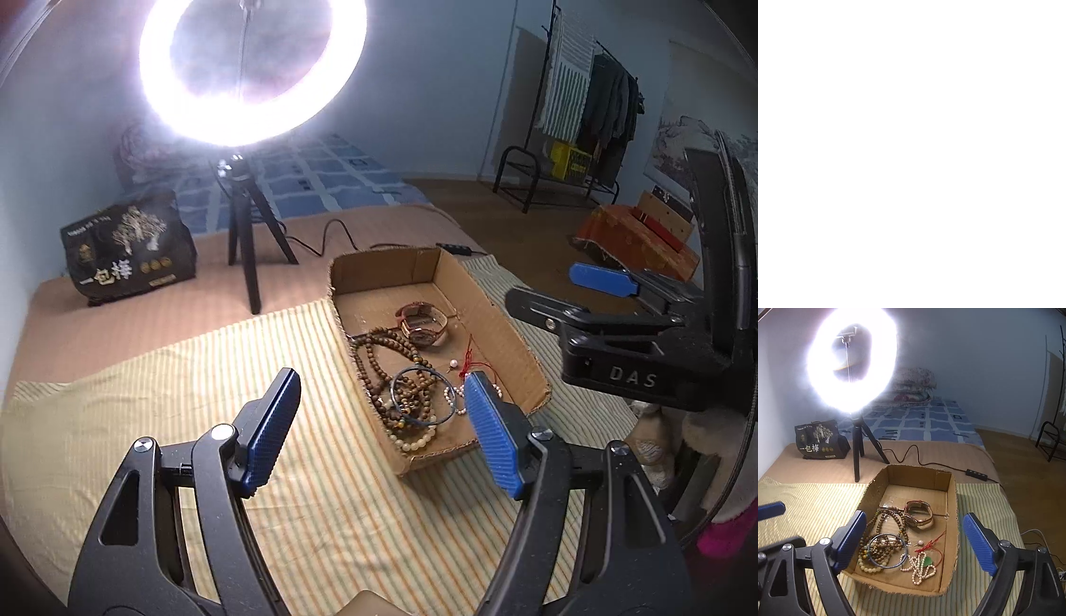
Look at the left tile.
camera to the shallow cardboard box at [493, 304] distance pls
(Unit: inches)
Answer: Close to 13.0 inches.
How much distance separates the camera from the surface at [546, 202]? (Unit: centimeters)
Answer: It's about 192.1 centimeters away.
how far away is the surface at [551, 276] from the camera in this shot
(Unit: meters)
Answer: Looks like 1.161 meters.
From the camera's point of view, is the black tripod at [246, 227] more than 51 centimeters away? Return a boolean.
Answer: false
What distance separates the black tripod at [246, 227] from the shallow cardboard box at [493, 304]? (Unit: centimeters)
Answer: It's about 31.9 centimeters.
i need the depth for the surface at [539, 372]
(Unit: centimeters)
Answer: 26.0 centimeters or so.
